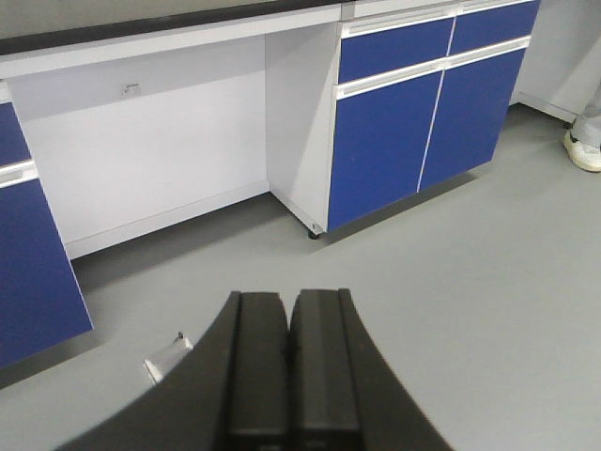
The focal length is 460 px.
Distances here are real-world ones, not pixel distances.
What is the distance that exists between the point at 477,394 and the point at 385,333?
246 mm

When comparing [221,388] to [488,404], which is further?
[488,404]

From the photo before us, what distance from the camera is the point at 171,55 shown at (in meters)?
1.230

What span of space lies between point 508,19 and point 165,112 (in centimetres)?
104.5

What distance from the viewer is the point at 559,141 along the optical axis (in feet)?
6.798

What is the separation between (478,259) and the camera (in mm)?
1423

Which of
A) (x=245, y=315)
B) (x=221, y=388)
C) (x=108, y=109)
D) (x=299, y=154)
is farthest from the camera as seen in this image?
(x=299, y=154)

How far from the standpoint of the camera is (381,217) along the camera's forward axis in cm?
160.4

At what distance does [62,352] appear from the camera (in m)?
1.151

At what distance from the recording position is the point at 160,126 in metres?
1.317

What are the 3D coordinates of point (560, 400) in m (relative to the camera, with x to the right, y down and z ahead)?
(0.600, 0.433, 1.034)

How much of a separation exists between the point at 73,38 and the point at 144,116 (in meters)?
0.515

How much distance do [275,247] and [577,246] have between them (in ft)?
3.128

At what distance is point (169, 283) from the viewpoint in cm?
134.7

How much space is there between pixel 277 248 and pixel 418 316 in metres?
0.474

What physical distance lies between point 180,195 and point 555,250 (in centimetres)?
119.1

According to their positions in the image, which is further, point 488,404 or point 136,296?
point 136,296

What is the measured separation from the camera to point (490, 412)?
1.015m

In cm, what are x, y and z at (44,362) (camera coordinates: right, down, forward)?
(-59.3, 37.8, 112.7)

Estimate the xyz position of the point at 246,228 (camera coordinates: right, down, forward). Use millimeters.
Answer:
(-146, 78, 1553)

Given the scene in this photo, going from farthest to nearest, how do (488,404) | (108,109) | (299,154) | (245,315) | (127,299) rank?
(299,154), (127,299), (108,109), (488,404), (245,315)

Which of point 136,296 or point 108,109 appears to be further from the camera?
point 136,296

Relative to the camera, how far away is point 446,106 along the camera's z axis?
4.673 feet
